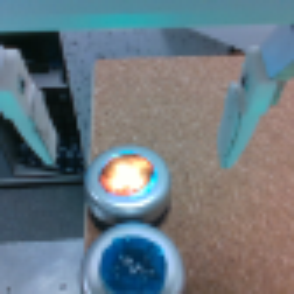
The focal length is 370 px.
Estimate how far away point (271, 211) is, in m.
0.308
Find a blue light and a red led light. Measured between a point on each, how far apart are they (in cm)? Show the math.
Blue light: pixel (134, 267), depth ≈ 22.7 cm
Red led light: pixel (127, 176), depth ≈ 27.9 cm
Difference across the image ≈ 5.2 cm
Depth difference = 27.9 - 22.7 = 5.2 cm
Distance = √(difference across the image² + depth difference²) = √(5.2² + 5.2²) = 7.4 cm
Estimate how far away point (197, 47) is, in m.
1.056
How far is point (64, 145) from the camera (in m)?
1.659
